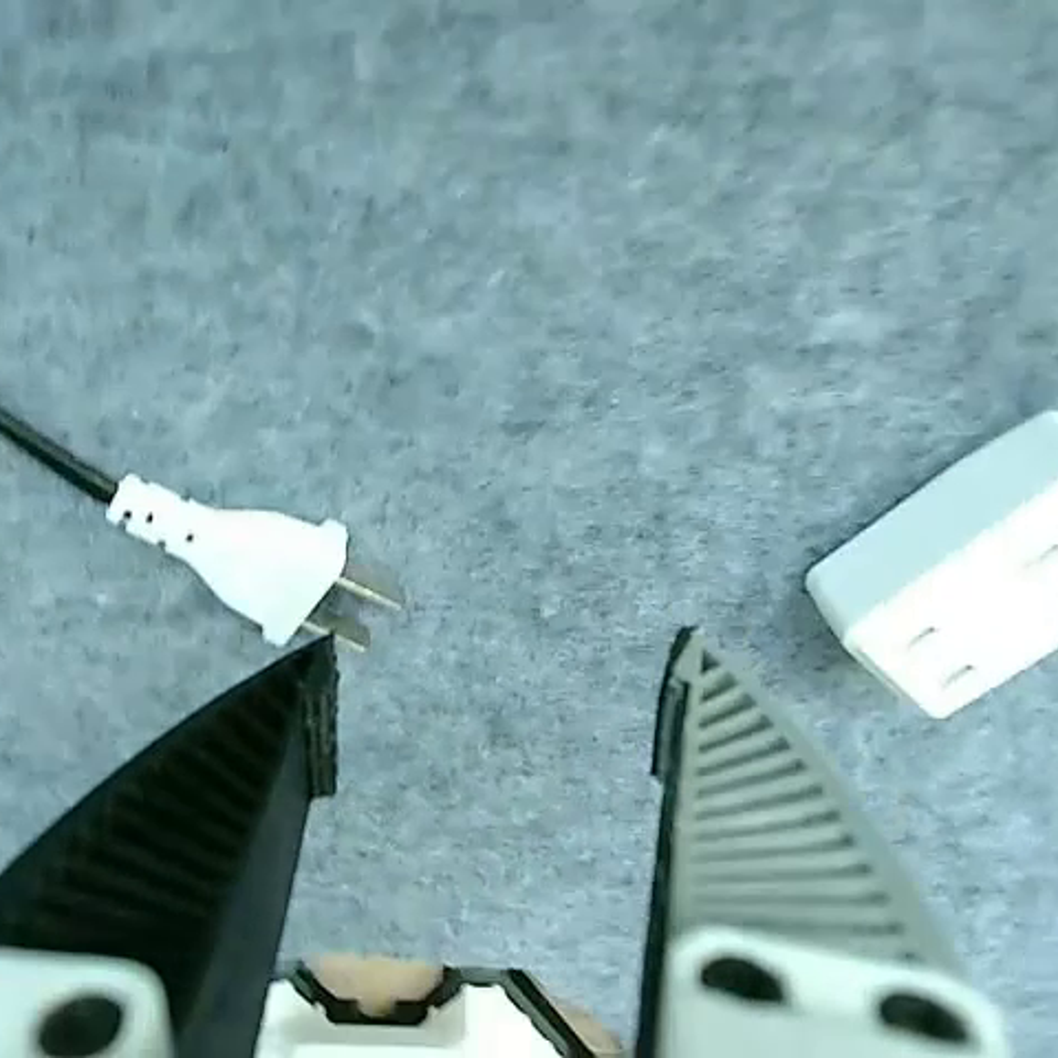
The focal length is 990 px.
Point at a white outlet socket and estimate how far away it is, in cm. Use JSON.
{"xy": [973, 563], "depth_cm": 15.6}
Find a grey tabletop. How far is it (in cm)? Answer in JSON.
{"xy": [609, 265], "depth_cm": 15.0}
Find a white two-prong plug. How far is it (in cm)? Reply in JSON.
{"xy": [236, 567], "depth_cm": 17.8}
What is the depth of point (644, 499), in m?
0.173
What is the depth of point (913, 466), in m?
0.169
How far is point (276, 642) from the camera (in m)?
0.186
